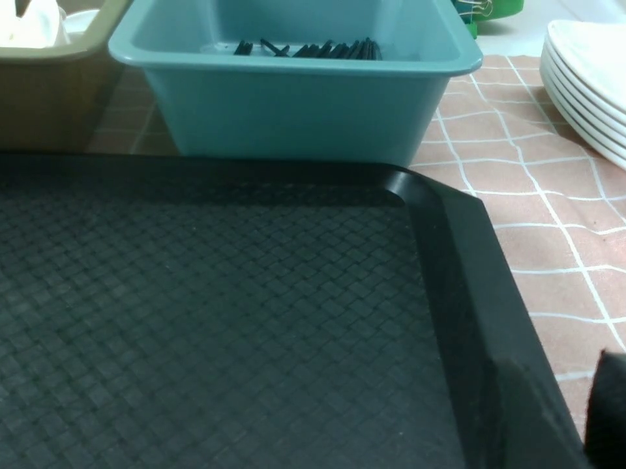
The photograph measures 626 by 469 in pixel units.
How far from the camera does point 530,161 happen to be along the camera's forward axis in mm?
458

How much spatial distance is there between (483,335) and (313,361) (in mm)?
83

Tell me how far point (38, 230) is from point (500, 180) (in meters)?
0.31

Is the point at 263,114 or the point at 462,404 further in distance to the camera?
the point at 263,114

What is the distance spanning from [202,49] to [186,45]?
7.4 cm

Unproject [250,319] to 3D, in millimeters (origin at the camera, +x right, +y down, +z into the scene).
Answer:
(-33, 45, 312)

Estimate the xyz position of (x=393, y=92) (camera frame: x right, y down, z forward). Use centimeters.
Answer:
(5.1, -9.0, 37.5)

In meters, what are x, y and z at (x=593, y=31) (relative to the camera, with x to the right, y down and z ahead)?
(0.258, -0.187, 0.536)

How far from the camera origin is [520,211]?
40.5 centimetres

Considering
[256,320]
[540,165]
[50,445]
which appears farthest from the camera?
[540,165]

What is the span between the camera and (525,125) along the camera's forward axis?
0.51m

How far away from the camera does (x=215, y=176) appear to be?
403 millimetres

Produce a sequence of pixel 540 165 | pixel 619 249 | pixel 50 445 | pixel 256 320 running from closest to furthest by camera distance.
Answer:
pixel 50 445
pixel 256 320
pixel 619 249
pixel 540 165

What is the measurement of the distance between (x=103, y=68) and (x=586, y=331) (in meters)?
0.38

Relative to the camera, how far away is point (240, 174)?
15.92 inches

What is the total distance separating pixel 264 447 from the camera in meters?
0.25

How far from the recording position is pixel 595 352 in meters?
0.31

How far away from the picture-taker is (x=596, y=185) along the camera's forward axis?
439 millimetres

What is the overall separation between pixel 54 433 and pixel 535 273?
27.2 centimetres

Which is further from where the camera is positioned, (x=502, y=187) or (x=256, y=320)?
(x=502, y=187)

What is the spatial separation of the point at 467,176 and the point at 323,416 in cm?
24.1

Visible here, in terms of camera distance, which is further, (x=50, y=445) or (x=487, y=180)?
(x=487, y=180)

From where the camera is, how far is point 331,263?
34.8 cm
